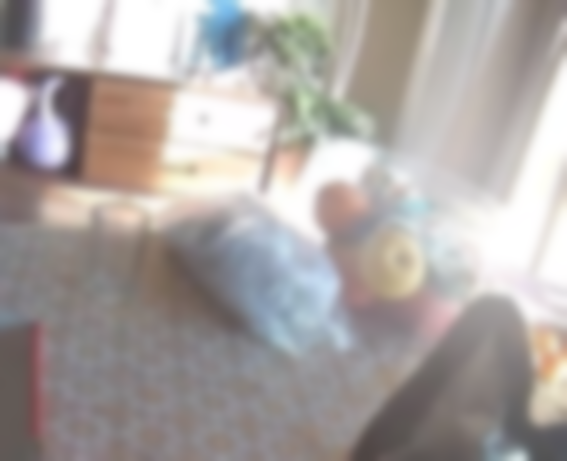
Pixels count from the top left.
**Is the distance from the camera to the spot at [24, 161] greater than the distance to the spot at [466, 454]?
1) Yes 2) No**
1)

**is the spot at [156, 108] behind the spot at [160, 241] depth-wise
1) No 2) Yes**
2)

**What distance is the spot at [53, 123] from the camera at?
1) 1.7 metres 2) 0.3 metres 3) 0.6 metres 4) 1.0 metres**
1)

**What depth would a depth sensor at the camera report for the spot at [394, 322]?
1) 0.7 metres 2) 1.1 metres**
1)

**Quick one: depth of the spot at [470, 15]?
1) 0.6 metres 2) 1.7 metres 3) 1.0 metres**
2)

